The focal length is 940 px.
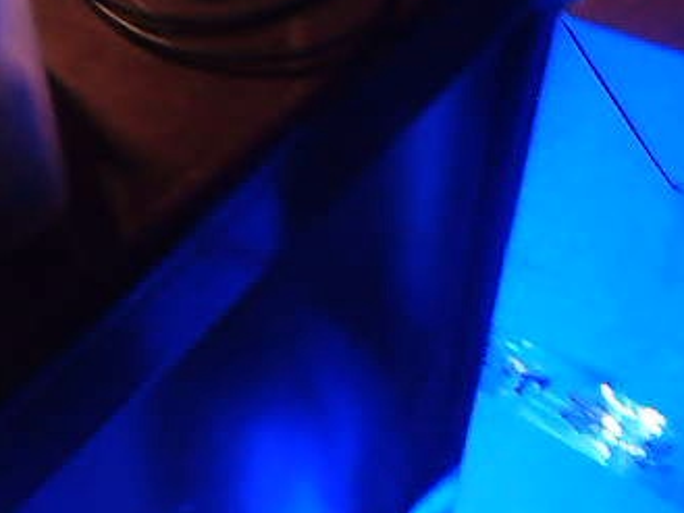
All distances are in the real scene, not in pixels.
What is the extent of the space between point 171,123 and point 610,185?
17.0cm

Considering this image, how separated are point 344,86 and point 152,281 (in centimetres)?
12.3

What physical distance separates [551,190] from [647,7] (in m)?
0.08

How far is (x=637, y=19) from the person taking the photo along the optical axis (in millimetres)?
351

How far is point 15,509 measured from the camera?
28.7cm

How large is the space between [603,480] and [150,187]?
271 mm

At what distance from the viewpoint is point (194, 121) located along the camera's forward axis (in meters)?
0.35

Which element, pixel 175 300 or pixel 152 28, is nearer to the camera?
pixel 175 300

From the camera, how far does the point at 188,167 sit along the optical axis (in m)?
0.33

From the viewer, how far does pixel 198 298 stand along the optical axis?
0.33 metres

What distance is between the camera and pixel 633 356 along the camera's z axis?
0.42 meters

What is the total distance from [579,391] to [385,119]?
15.2 cm

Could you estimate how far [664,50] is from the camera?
338mm

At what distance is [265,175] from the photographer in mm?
346

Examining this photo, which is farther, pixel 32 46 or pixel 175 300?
pixel 175 300

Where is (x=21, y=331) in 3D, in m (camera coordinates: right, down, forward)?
(-0.094, 0.022, 0.272)

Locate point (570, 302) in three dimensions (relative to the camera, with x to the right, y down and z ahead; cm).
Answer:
(9.7, 1.9, 42.1)

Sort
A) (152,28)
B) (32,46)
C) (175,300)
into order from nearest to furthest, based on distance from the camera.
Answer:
(32,46)
(175,300)
(152,28)

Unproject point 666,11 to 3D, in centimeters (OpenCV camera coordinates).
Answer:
(11.7, -8.9, 35.6)

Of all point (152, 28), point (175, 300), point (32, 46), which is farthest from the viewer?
point (152, 28)

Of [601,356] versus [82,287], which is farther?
[601,356]

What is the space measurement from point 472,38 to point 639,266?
0.15 meters

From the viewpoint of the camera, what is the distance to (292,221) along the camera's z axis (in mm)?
377
